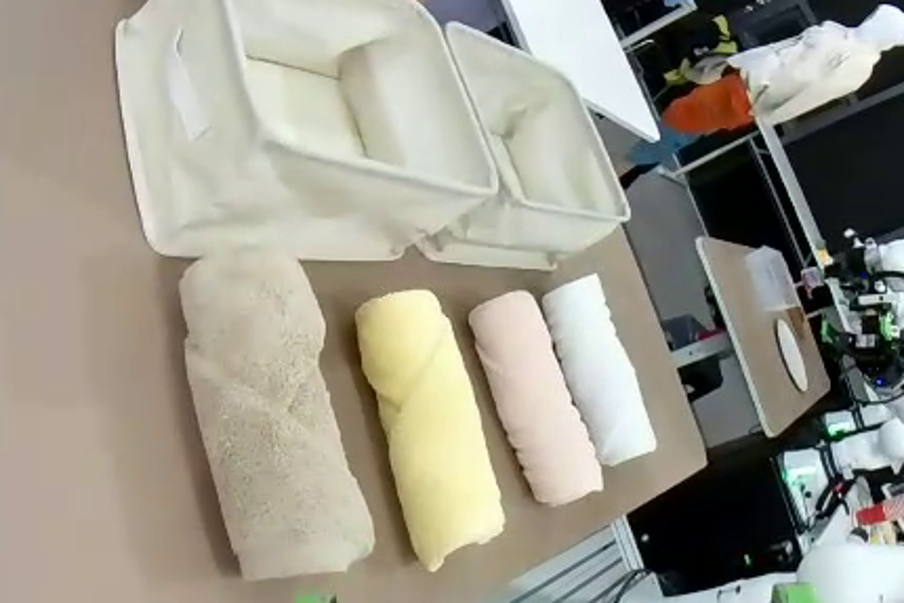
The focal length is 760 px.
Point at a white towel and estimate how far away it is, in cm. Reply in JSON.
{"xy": [600, 375], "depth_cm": 86.8}
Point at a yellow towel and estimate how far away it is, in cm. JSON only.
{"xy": [408, 351], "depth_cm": 58.6}
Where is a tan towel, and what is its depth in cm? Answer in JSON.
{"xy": [291, 501], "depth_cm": 42.2}
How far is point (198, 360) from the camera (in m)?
0.445
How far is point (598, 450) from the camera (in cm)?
87.2
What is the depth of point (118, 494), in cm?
40.2
